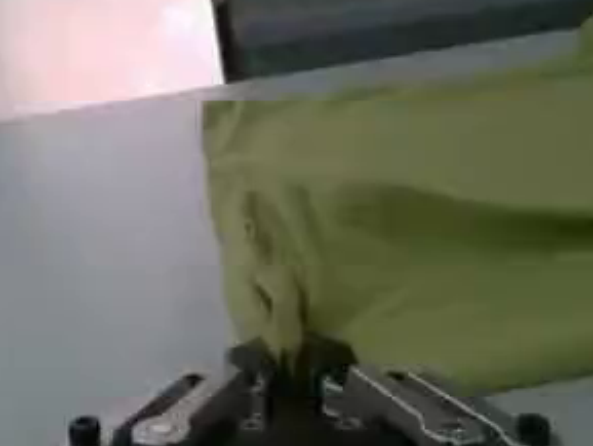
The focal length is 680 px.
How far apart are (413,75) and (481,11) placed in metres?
0.646

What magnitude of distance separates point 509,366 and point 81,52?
159.2 cm

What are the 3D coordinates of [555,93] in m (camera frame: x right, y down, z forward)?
(0.156, -0.079, 0.419)

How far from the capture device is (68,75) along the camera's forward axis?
5.374 feet

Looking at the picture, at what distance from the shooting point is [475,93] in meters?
0.434

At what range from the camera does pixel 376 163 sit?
35.8cm

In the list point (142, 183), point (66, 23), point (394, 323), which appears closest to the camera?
point (394, 323)

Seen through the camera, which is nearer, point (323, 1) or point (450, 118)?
point (450, 118)

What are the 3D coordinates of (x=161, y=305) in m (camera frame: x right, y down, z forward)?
(-0.054, 0.032, 0.268)

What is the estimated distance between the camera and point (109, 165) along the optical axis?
0.411m

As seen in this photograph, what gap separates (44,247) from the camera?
323 mm

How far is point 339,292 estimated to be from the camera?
0.246 metres

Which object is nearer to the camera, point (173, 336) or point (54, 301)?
point (173, 336)

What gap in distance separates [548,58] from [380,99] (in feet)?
0.438

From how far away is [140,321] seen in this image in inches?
10.25

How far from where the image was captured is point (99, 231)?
1.091ft

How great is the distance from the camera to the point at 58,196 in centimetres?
37.5

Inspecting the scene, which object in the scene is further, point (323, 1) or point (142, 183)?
point (323, 1)

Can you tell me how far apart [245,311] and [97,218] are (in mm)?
137

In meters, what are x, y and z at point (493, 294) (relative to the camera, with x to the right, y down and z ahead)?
(0.070, 0.025, 0.249)

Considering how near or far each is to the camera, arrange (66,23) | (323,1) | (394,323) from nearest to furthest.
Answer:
(394,323)
(323,1)
(66,23)

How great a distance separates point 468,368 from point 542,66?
31.2 cm

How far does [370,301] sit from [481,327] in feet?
0.127
